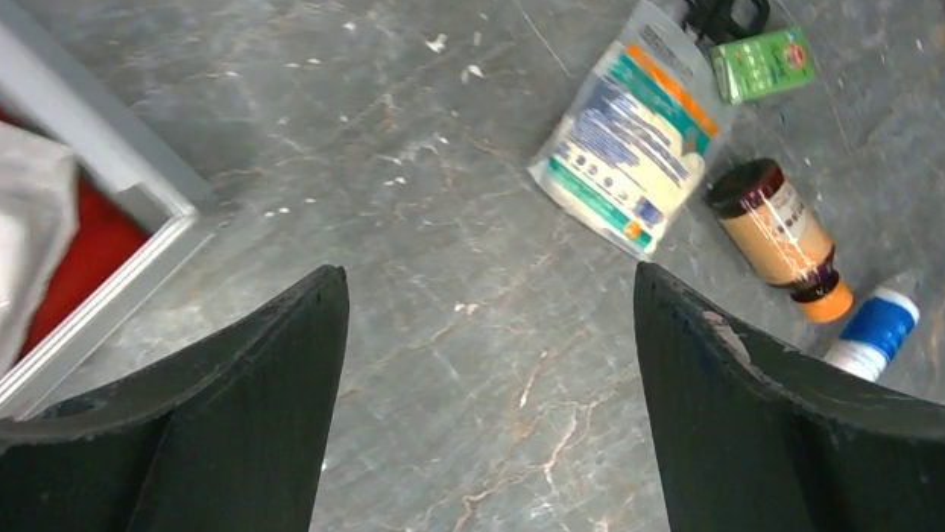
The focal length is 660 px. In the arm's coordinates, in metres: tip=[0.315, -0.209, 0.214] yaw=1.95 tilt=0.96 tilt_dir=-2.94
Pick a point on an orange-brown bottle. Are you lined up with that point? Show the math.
Orange-brown bottle: at (783, 240)
Where the gripper would land if lowered vertically: (392, 250)
Gap right in the image ≈ 0.209 m
Gap up in the image ≈ 0.004 m
Image right, in the arm's axes = (cos(yaw), sin(yaw)) = (cos(1.95), sin(1.95)) = (-0.370, 0.929)
Image up, in the arm's axes = (-sin(yaw), cos(yaw)) = (-0.929, -0.370)
Move = gap right × image right + gap up × image up = 0.209 × (-0.370, 0.929) + 0.004 × (-0.929, -0.370) = (-0.081, 0.193) m
New position = tip + move = (0.315, -0.209) + (-0.081, 0.193) = (0.234, -0.016) m
Length of the move = √((-0.081)² + 0.193²) = 0.209 m
Lined up (within 0.02 m)? 0.209 ≥ 0.02, so no
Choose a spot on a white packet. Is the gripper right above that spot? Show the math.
White packet: at (617, 167)
Where the gripper would land if lowered vertically: (392, 250)
Gap right in the image ≈ 0.121 m
Gap up in the image ≈ 0.044 m
Image right, in the arm's axes = (cos(yaw), sin(yaw)) = (cos(1.95), sin(1.95)) = (-0.370, 0.929)
Image up, in the arm's axes = (-sin(yaw), cos(yaw)) = (-0.929, -0.370)
Move = gap right × image right + gap up × image up = 0.121 × (-0.370, 0.929) + 0.044 × (-0.929, -0.370) = (-0.086, 0.096) m
New position = tip + move = (0.315, -0.209) + (-0.086, 0.096) = (0.229, -0.113) m
Length of the move = √((-0.086)² + 0.096²) = 0.129 m
Lined up (within 0.02 m)? 0.129 ≥ 0.02, so no
